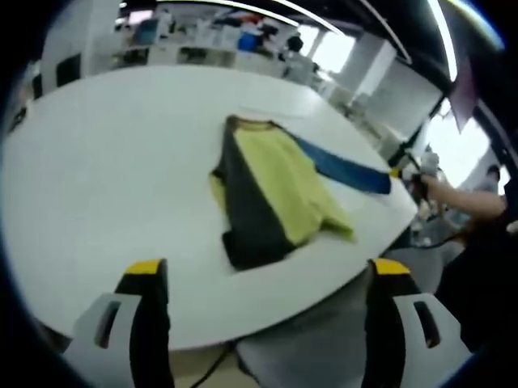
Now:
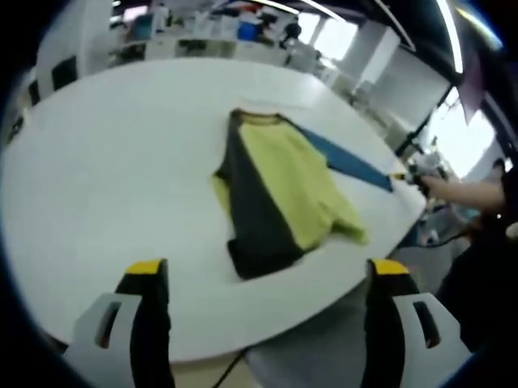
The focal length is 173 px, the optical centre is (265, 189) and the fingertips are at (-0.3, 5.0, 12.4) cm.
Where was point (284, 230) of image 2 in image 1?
[276, 226]
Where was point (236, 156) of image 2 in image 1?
[232, 157]
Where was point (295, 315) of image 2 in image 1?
[285, 308]
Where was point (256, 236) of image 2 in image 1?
[250, 230]
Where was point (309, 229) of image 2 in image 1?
[301, 226]
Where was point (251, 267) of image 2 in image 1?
[245, 259]
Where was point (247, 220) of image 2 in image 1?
[241, 215]
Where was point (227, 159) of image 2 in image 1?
[223, 160]
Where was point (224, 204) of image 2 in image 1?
[220, 200]
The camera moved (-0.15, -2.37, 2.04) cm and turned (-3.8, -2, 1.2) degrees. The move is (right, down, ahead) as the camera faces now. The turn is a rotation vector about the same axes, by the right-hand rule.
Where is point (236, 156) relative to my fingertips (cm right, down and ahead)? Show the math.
Match in image 1: (232, 157)
Lens distortion: small
Corrected for the turn = (232, 157) rotated by (3.8, 2, -1.2) degrees = (237, 146)
Disparity in y = 146 − 156 = -10 px
Pixels from centre = 146 − 189 = -43 px
Depth = (focal length × move down − pixels from centre × move ahead) ÷ disparity = (173 × (-2.37) − (-43) × 2.04) ÷ (-10) = (-410.01 − (-87.72)) ÷ (-10) = -322.29 ÷ (-10) = 32.2 cm
Right of the camera ≈ -5.5 cm
Down from the camera ≈ -6.4 cm
Offset = (right, down, depth) − fingertips = (-5.5, -6.4, 32.2) − (-0.3, 5.0, 12.4) = (-5.2, -11.4, 19.8) cm
Between the fingers? no
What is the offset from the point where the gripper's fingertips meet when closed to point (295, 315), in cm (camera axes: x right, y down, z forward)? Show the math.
Match in image 1: (285, 308)
Lens distortion: too large to triangulate
Depth ≈ 20.4 cm
Right of the camera ≈ 4.4 cm
Down from the camera ≈ 18.8 cm
Offset = (right, down, depth) − fingertips = (4.4, 18.8, 20.4) − (-0.3, 5.0, 12.4) = (4.7, 13.8, 8.0) cm
Between the fingers? no
